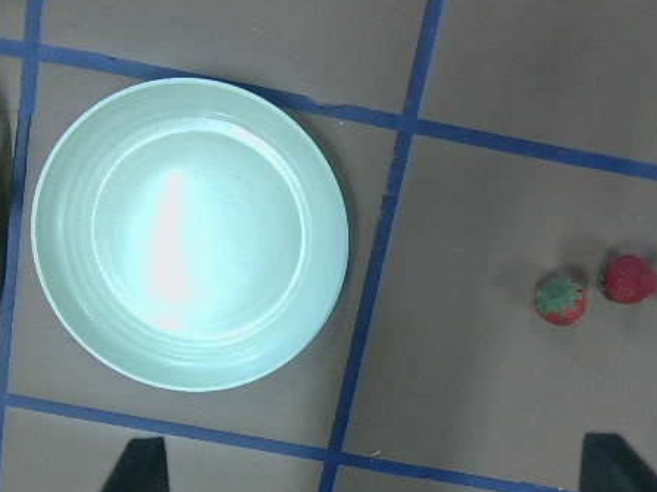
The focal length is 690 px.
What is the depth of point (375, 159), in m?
0.439
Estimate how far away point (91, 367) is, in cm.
47.3
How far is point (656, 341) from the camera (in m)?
0.469
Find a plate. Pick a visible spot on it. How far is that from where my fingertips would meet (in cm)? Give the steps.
Where the fingertips would meet: pixel (372, 450), depth: about 15.9 cm
Plate: pixel (188, 219), depth: about 44.1 cm
Ahead = object depth - fingertip depth = 44.1 - 15.9 = 28.2 cm
Right of the fingertips: about -9.8 cm
Down from the fingertips: about -8.0 cm
Distance = sqrt(ahead^2 + right^2 + down^2) = sqrt(28.2^2 + (-9.8)^2 + (-8.0)^2) = 30.9 cm
